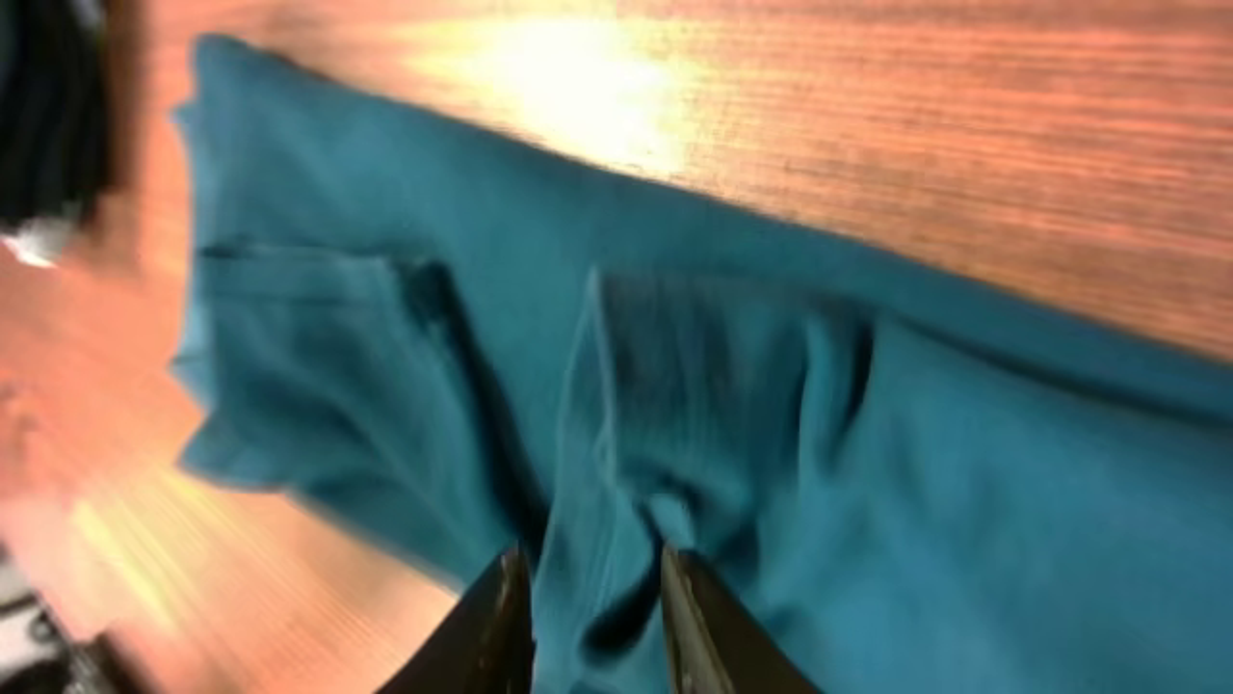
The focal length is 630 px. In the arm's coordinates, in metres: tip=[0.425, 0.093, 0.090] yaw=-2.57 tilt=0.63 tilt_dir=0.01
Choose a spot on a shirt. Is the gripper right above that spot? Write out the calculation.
Shirt: pixel (810, 444)
Going straight down, the gripper lands at: (792, 439)
Offset right in the picture ≈ 0.005 m
Offset up in the picture ≈ 0.000 m
Picture right, in the arm's axes = (cos(yaw), sin(yaw)) = (cos(-2.57), sin(-2.57)) = (-0.841, -0.541)
Picture up, in the arm's axes = (-sin(yaw), cos(yaw)) = (0.541, -0.841)
Move = offset right · picture right + offset up · picture up = 0.005 · (-0.841, -0.541) + 0.000 · (0.541, -0.841) = (-0.004, -0.003) m
New position = tip + move = (0.425, 0.093) + (-0.004, -0.003) = (0.421, 0.090) m
Distance to move = √((-0.004)² + (-0.003)²) = 0.005 m
Lined up (within 0.02 m)? 0.005 < 0.02, so yes
